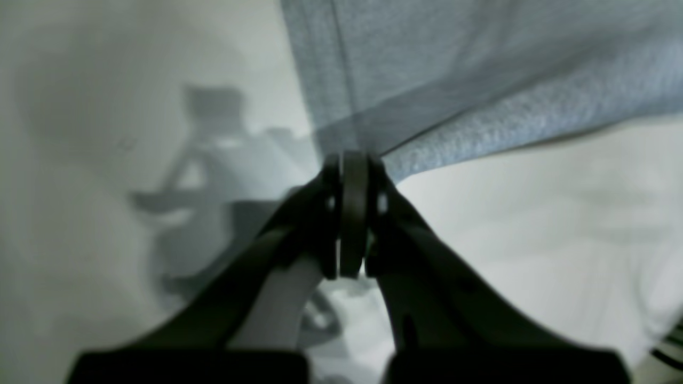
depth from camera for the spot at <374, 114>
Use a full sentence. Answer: The depth of the spot at <374, 114> is 9.9 in.
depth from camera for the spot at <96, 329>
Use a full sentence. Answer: The depth of the spot at <96, 329> is 9.0 in.
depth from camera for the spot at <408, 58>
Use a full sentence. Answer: The depth of the spot at <408, 58> is 10.0 in.
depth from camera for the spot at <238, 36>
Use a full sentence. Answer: The depth of the spot at <238, 36> is 9.0 in.
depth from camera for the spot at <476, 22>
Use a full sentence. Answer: The depth of the spot at <476, 22> is 10.1 in.
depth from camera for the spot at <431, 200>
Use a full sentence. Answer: The depth of the spot at <431, 200> is 10.6 in.
